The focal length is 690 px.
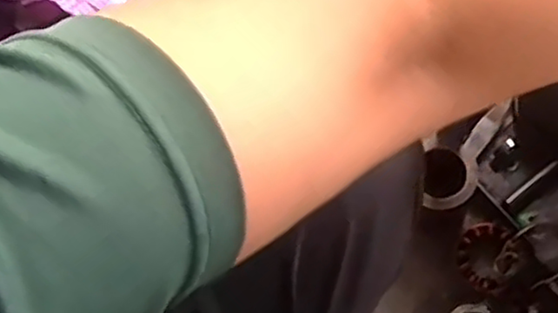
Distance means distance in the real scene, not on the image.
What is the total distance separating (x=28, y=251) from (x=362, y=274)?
0.324m

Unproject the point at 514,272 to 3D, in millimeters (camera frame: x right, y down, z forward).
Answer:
(293, 145, 821)

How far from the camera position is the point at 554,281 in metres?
0.796

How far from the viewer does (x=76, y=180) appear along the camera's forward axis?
19.3cm

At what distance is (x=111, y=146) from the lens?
198 millimetres

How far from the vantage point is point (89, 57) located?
0.680 feet

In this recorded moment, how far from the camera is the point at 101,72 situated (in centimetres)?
20.6

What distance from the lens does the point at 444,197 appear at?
0.779 metres

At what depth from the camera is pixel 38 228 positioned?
188 mm

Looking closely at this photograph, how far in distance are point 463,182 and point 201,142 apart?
61.6 centimetres

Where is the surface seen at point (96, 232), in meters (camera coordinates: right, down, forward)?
(-0.048, 0.021, 0.195)

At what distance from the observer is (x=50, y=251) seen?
191 mm

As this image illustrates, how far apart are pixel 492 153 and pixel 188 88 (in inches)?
30.19

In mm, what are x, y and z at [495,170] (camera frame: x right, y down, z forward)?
(294, 19, 902)

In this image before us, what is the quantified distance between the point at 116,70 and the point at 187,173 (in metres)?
0.036

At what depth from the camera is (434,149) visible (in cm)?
80.0

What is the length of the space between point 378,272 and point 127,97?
32.8 cm
